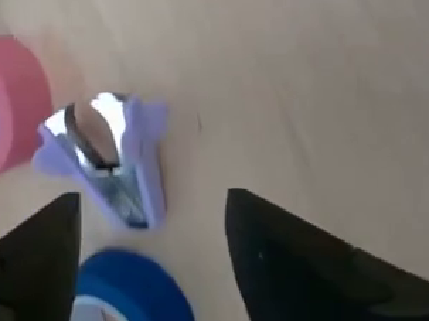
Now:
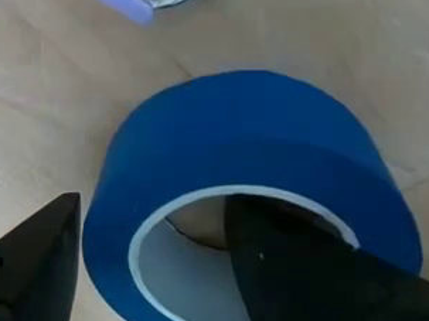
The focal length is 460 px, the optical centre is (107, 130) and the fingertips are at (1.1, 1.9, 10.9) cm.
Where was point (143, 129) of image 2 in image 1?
[105, 267]
